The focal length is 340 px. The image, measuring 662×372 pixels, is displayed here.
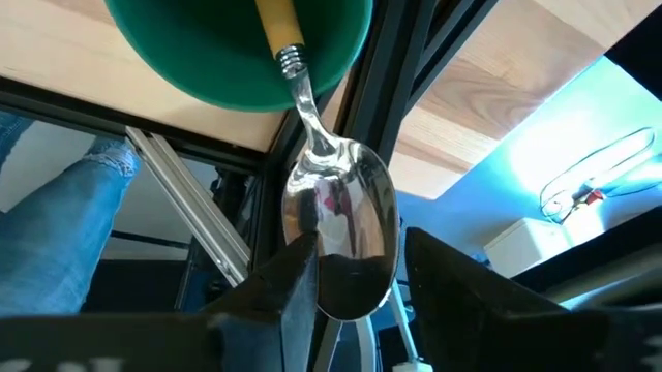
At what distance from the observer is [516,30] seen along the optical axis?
0.214 metres

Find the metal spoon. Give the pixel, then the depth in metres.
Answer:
(341, 222), 0.110 metres

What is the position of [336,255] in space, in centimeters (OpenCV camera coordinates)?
(0.3, 2.3, 11.2)

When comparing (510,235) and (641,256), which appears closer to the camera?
(641,256)

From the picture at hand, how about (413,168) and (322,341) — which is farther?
(413,168)

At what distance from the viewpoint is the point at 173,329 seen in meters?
0.036

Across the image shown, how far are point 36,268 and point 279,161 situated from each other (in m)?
0.646

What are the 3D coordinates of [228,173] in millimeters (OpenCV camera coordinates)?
(-86, -11, 288)

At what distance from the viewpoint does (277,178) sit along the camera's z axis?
278 mm

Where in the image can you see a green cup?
(238, 52)

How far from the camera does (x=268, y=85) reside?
0.115 meters

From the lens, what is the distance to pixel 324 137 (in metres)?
0.107

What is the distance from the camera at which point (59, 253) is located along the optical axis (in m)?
0.663

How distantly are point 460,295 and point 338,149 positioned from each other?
5.7 cm

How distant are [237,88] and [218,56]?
16 millimetres

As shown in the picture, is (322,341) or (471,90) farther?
(471,90)

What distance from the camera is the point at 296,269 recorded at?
0.072 meters

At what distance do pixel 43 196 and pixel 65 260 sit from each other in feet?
0.524

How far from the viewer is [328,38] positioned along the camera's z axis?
0.104 meters
